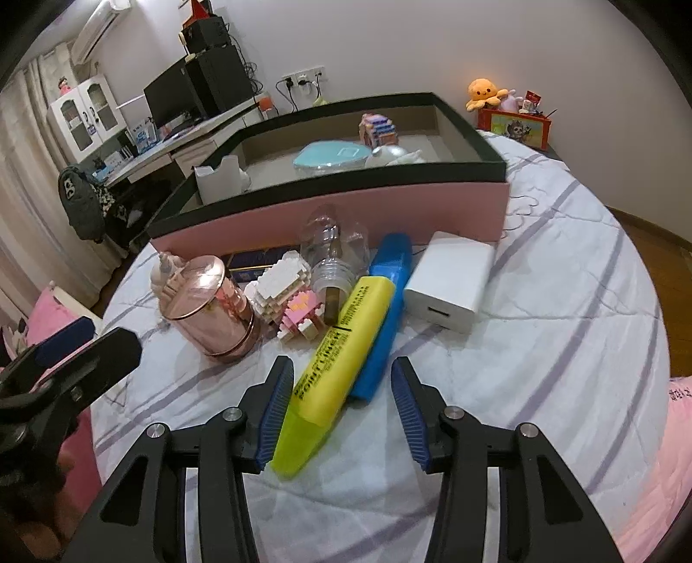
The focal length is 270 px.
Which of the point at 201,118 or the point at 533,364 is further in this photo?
the point at 201,118

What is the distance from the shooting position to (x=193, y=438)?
66 millimetres

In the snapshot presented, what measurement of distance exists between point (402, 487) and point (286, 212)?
0.546 feet

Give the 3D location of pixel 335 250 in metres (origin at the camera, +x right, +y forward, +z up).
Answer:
(-0.003, 0.138, 0.024)

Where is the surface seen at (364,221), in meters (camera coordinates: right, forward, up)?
(0.015, 0.165, 0.048)

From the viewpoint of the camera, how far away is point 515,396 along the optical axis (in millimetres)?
100

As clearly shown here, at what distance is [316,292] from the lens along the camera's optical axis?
14.1cm

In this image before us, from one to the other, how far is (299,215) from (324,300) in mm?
64

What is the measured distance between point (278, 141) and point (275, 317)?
0.300 m

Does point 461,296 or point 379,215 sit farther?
point 379,215

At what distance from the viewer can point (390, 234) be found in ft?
0.554

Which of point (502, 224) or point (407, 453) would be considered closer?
point (407, 453)

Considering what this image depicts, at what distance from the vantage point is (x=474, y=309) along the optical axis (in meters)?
0.115

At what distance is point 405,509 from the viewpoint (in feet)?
0.273

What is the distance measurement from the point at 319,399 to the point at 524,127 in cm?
127.8

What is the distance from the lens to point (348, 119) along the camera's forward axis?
0.983 feet

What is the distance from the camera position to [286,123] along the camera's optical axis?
0.309 m

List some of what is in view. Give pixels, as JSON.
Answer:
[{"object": "air conditioner", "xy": [98, 30]}]
